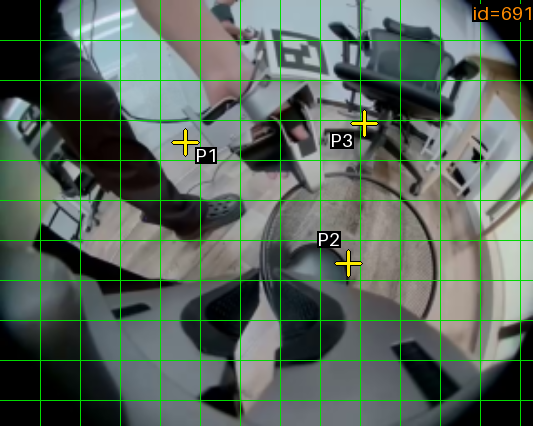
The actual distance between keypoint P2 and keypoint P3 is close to 63.8 inches.
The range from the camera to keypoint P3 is 41.4 inches.
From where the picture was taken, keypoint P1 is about 41.6 inches away.
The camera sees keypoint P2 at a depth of 13.2 inches.
